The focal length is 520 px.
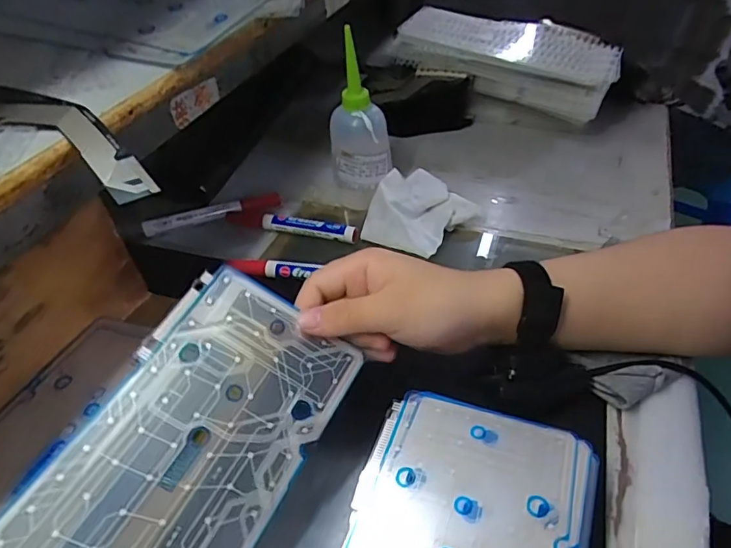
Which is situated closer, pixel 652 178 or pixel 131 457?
pixel 131 457

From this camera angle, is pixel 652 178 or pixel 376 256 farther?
pixel 652 178

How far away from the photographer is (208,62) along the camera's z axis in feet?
1.213

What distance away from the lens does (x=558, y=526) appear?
26.6 centimetres

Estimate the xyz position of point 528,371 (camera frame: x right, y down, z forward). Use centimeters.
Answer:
(11.3, 6.8, 34.8)

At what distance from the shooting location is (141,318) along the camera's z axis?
0.487 m

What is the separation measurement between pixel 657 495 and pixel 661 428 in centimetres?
5.3

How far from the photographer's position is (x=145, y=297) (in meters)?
0.481

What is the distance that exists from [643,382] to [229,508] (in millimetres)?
288

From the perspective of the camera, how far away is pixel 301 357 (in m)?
0.327

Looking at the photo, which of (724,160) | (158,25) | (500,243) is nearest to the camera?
(158,25)

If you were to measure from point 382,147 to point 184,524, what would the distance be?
380 mm

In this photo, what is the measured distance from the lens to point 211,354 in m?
0.317

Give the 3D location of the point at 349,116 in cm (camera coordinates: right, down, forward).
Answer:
(-1.4, -15.6, 51.2)

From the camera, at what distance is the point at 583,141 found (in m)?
0.661

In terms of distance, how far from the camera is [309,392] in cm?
32.1

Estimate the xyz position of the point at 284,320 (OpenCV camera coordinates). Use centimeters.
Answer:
(-5.0, 2.9, 33.2)

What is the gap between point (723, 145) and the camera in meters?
1.244

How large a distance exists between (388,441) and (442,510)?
0.053 metres

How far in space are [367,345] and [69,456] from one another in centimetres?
17.0

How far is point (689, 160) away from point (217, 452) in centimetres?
139.7

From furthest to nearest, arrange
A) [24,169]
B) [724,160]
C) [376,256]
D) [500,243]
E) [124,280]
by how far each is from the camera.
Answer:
[724,160] > [500,243] > [124,280] > [376,256] > [24,169]

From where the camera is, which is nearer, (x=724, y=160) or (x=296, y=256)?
(x=296, y=256)
